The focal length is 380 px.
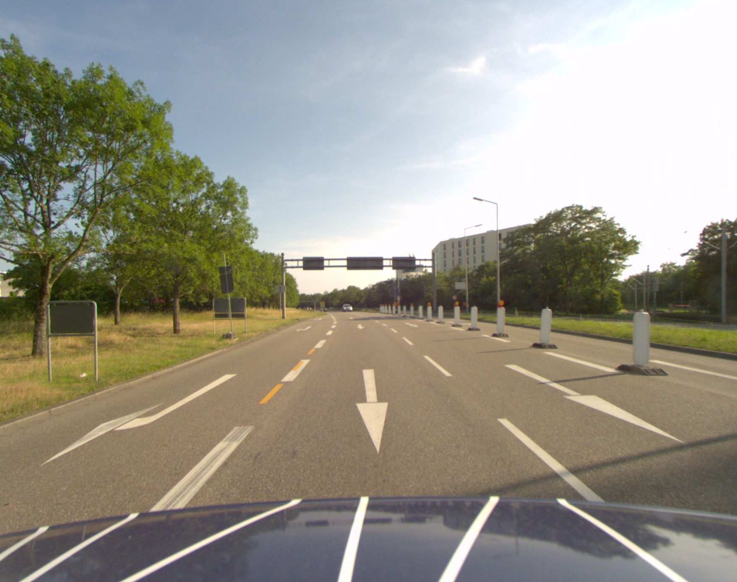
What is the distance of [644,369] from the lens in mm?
7560

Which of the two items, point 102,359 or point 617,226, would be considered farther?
point 617,226

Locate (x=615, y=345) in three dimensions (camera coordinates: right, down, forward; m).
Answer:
(8.02, 1.80, 12.49)

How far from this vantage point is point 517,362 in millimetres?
9922

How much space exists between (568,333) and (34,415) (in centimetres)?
1682

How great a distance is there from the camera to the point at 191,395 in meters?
7.42

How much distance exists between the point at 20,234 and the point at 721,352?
19332 mm

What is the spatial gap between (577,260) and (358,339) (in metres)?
39.4

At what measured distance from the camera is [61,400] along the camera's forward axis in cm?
677

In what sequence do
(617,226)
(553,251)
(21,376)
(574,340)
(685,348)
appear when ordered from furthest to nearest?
1. (553,251)
2. (617,226)
3. (574,340)
4. (685,348)
5. (21,376)

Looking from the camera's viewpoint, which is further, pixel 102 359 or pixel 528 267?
pixel 528 267

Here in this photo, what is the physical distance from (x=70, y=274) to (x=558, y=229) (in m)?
49.6

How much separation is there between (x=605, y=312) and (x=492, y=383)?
39889 mm

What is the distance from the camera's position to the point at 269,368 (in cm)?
1030

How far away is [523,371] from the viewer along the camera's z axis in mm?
8634

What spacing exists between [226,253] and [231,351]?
885 centimetres

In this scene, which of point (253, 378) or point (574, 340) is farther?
point (574, 340)

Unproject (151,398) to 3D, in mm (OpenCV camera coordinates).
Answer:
(-4231, 2104, 7364)

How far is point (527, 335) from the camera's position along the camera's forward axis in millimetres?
16612

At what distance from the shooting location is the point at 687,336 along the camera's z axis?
499 inches

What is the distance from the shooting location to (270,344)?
16615 mm

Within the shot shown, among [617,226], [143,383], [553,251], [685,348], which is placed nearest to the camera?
[143,383]

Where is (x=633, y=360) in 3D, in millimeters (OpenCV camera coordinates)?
(5229, 1374, 7563)
